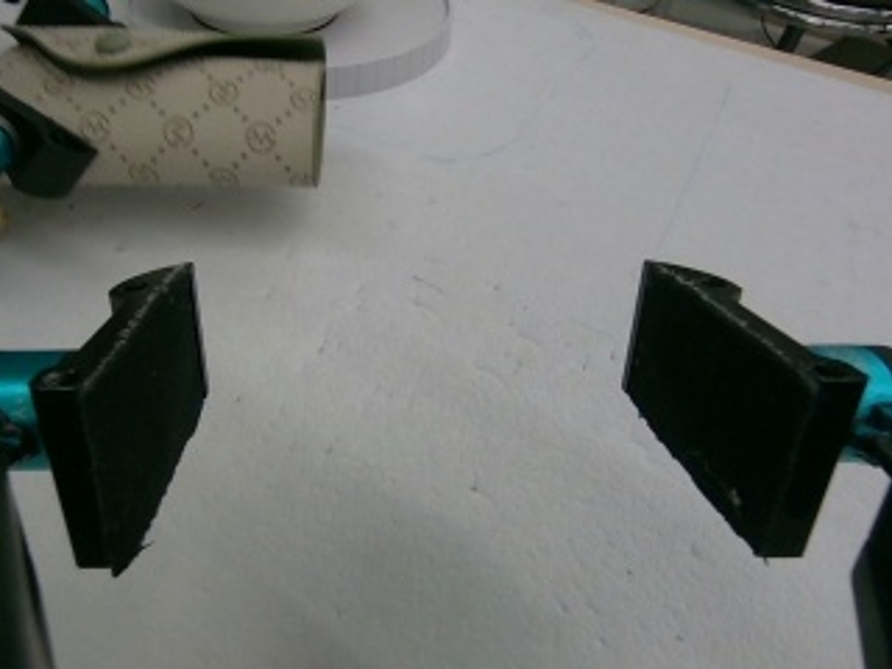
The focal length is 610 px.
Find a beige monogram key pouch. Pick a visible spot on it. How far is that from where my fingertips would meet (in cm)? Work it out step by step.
Where the fingertips would meet: pixel (415, 369), depth ≈ 11.2 cm
Beige monogram key pouch: pixel (193, 104), depth ≈ 17.6 cm
Ahead = object depth − fingertip depth = 17.6 − 11.2 = 6.4 cm
Right of the fingertips ≈ -5.9 cm
Down from the fingertips ≈ -7.3 cm
Total distance = √(ahead² + right² + down²) = √(6.4² + (-5.9)² + (-7.3)²) = 11.4 cm
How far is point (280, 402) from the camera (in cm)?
16.4
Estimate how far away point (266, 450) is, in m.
0.15
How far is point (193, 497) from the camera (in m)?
0.14
